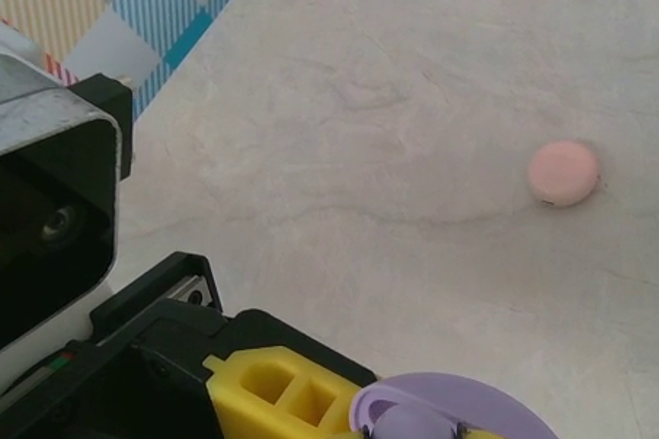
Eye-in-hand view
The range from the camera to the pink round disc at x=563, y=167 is 0.401 metres.
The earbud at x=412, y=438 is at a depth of 0.083 metres.
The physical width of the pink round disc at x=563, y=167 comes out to 0.048 metres.
